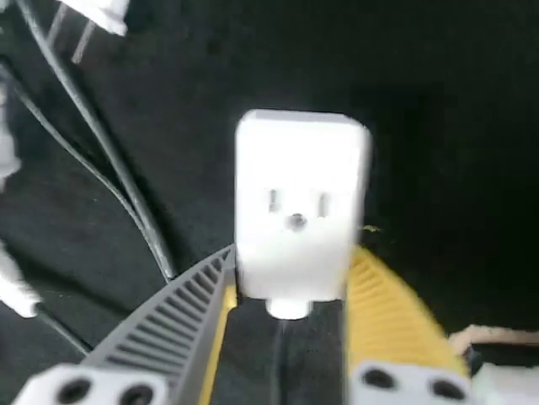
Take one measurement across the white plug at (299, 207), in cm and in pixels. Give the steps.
Actual size ≈ 6.2 cm
Edges: (294, 318), (304, 112)
Size in pixels = √((304 − 294)² + (318 − 112)²) = 206 px
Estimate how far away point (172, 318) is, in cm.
9.4
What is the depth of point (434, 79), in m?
0.12
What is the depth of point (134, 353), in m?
0.08
